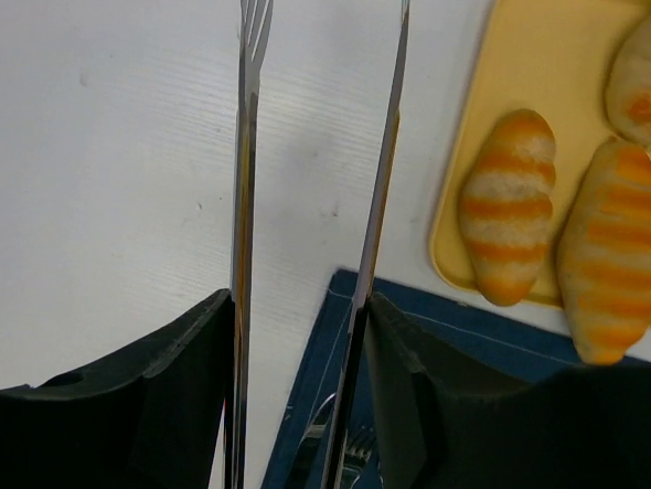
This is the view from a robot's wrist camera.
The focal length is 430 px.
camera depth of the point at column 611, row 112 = 290 mm.
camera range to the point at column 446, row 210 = 311 mm.
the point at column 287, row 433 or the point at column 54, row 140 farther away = The point at column 287, row 433.
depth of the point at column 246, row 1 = 278 mm.
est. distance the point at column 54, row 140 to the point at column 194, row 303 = 148 mm.
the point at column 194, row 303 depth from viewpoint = 318 mm.
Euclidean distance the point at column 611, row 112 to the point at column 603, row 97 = 15 mm.
